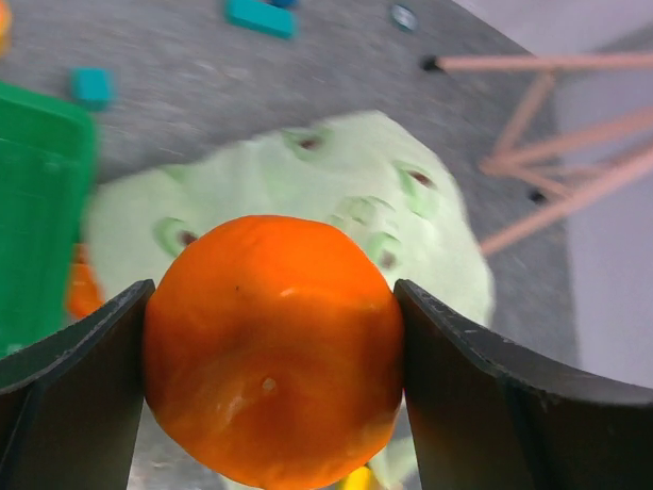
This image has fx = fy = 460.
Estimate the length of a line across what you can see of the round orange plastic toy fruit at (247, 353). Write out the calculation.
Real size ≈ 6.6 cm
Edge pixels: (144, 353), (401, 353)
Size in pixels = 401 − 144 = 257 px
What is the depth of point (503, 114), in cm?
69.8
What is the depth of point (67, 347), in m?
0.09
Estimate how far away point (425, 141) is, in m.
0.58
